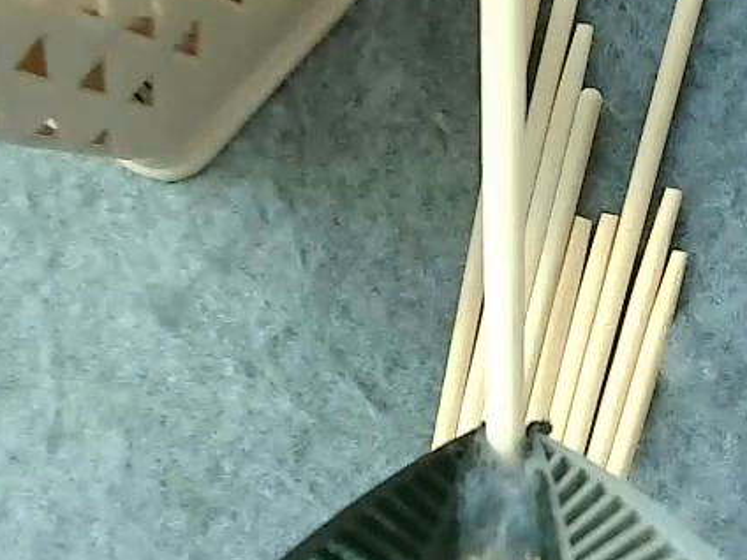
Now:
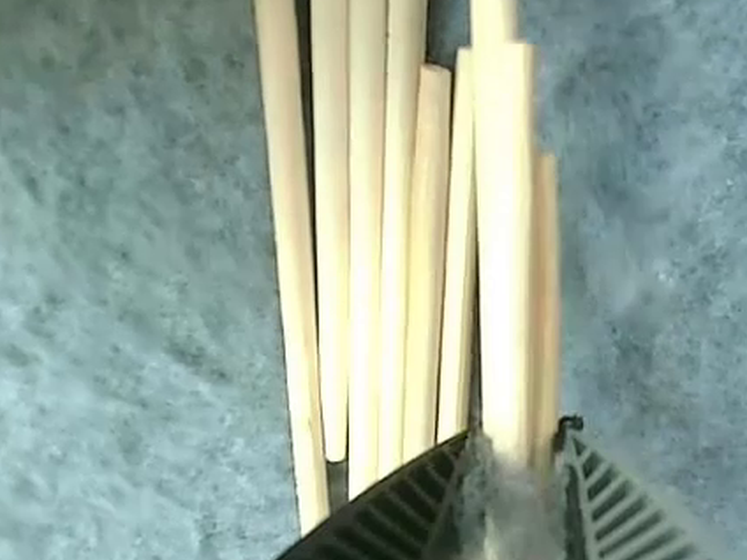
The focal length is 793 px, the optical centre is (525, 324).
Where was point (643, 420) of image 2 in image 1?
[680, 489]
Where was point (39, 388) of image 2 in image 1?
[255, 395]
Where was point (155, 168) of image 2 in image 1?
[385, 255]
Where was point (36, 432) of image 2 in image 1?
[239, 428]
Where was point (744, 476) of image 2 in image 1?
out of view
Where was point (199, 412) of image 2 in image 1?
[359, 431]
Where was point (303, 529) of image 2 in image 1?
hidden
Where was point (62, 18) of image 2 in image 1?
[359, 160]
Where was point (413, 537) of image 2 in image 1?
on the gripper
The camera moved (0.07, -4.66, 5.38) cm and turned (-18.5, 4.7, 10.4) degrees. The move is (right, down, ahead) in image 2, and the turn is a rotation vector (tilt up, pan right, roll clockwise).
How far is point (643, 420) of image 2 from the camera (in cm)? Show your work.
In image 1: (680, 489)
Lens distortion: small
With the camera's turn undone = (680, 489) rotated by (18.5, -4.7, -10.4) degrees = (616, 207)
Disparity in y = 207 - 420 = -213 px
Pixels from centre = 207 - 324 = -117 px
Depth = (focal length · move down - pixels from centre · move ahead) / disparity = (793 · (-4.66) - (-117) · 5.38) / (-213) = (-3695.38 - (-629.46)) / (-213) = -3065.92 / (-213) = 14.4 cm
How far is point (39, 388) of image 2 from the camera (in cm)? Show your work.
In image 1: (255, 395)
Lens distortion: small
With the camera's turn undone = (255, 395) rotated by (18.5, -4.7, -10.4) degrees = (170, 192)
Disparity in y = 192 - 388 = -196 px
Pixels from centre = 192 - 324 = -132 px
Depth = (focal length · move down - pixels from centre · move ahead) / disparity = (793 · (-4.66) - (-132) · 5.38) / (-196) = (-3695.38 - (-710.16)) / (-196) = -2985.22 / (-196) = 15.2 cm
